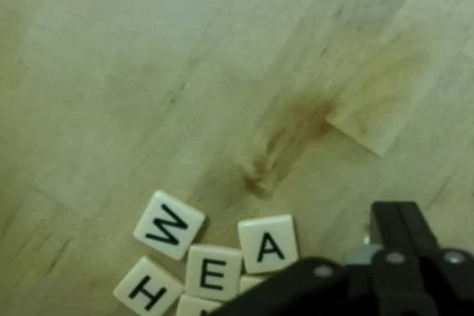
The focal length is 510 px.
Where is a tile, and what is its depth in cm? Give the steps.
Pixel: (170, 223)
Edge pixels: (144, 212), (193, 238)
Size in the image = sqrt((193 - 144)^2 + (238 - 212)^2) = 55 px
Physical size ≈ 1.9 cm
Depth = focal length * physical size / size in the image = 510 * 1.9 / 55 = 17.6 cm
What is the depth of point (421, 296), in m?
0.10
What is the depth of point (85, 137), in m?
0.17
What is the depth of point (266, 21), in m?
0.16
